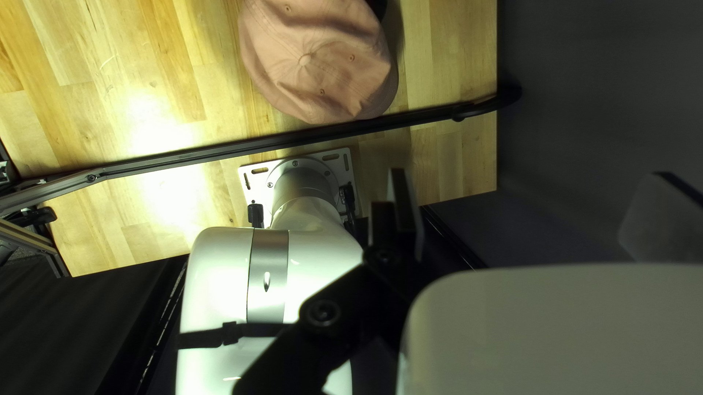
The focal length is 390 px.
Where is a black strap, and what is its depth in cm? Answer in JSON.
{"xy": [219, 333], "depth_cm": 34.7}
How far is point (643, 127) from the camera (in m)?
0.419
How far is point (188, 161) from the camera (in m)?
0.613
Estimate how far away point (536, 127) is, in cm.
60.4
